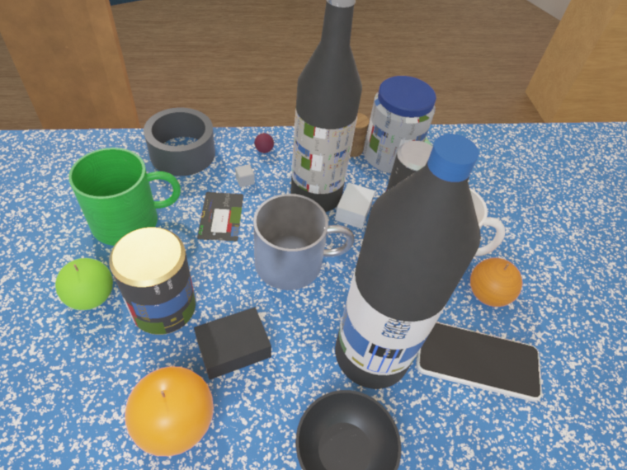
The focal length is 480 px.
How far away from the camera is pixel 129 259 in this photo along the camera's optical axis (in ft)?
1.584

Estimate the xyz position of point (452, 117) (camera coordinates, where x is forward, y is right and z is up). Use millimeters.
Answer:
(2294, 658, 556)

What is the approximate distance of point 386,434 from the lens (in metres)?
0.487

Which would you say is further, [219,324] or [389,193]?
[219,324]

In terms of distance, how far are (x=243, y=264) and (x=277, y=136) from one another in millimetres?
255

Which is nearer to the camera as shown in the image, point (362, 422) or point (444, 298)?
point (444, 298)

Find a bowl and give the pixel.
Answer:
(348, 441)

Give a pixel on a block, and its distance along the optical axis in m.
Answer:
(245, 176), 0.692 m

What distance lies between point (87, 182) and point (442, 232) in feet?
1.545

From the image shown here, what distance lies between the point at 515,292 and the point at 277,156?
0.395 meters

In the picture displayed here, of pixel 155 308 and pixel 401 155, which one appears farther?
pixel 401 155

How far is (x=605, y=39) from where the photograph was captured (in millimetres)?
1960

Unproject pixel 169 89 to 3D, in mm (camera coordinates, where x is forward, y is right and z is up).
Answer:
(2246, -665, 673)

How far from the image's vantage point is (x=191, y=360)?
0.537 m

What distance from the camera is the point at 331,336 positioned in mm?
569

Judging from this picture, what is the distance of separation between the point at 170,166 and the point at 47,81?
1259 millimetres

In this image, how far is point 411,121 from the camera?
2.192 feet

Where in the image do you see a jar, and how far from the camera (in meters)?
[398,119], 0.668 meters

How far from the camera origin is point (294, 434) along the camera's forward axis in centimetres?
49.7

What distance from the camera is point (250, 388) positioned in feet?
1.716
